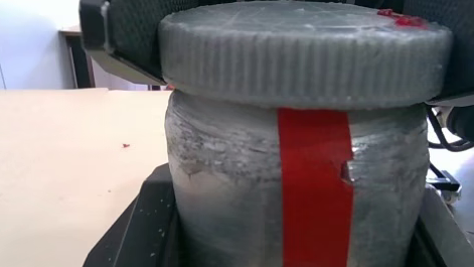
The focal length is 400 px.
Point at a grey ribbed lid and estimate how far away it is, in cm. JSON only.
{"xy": [272, 53], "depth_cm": 5.3}
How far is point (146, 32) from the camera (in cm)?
6.4
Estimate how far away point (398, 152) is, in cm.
5.9
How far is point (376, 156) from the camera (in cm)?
5.8
